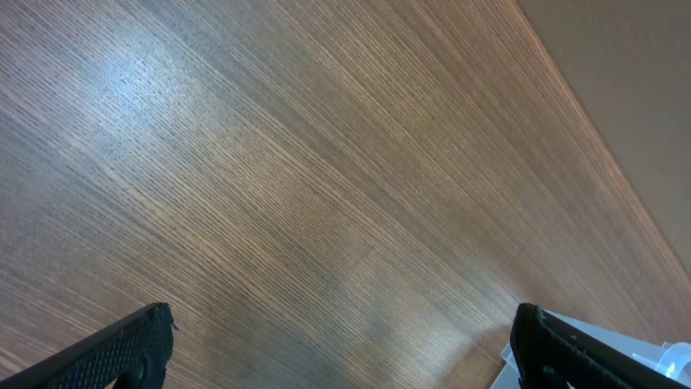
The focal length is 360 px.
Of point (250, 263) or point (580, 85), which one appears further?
point (580, 85)

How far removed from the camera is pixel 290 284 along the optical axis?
293 millimetres

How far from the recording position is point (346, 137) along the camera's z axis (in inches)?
11.87

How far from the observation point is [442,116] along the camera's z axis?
33.2cm

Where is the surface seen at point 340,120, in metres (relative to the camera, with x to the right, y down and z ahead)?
(-0.005, -0.062, 0.299)

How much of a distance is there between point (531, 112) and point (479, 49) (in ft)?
0.29

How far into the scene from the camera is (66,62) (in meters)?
0.23

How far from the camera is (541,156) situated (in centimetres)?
37.6

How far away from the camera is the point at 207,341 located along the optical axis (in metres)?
0.27

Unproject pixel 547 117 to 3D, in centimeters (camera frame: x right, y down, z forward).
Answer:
(21.5, -8.2, 37.5)

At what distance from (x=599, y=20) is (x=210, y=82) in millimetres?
338

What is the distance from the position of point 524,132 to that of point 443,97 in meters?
0.10

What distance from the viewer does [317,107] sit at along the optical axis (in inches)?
11.48

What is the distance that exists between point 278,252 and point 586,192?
13.87 inches

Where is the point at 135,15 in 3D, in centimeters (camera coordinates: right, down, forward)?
(-14.6, -12.4, 24.5)

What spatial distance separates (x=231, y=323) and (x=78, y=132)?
175 millimetres

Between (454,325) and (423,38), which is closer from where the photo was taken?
(423,38)

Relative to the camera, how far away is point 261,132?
27.8cm

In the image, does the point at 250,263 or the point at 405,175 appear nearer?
the point at 250,263

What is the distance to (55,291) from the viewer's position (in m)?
0.24

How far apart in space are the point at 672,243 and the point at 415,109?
409 millimetres

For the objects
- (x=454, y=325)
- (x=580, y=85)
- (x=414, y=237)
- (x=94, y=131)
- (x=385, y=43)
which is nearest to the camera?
(x=94, y=131)

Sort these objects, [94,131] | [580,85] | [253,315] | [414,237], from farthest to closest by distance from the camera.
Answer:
[580,85] > [414,237] > [253,315] > [94,131]
